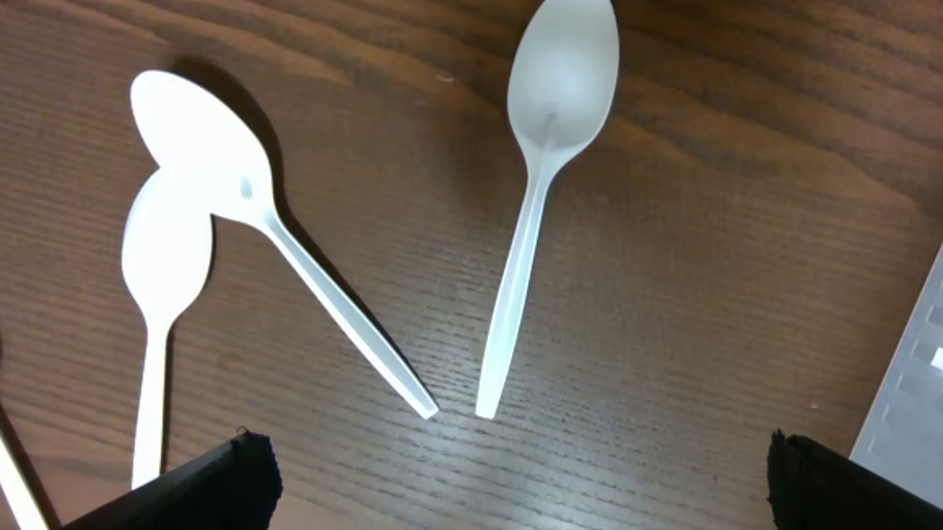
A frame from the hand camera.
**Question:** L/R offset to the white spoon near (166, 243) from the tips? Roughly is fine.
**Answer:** The off-center distance of the white spoon near (166, 243) from the gripper centerline is 143 mm to the left.

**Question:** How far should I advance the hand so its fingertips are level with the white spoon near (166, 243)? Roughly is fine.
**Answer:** The along-axis distance from the fingertips to the white spoon near (166, 243) works out to 127 mm.

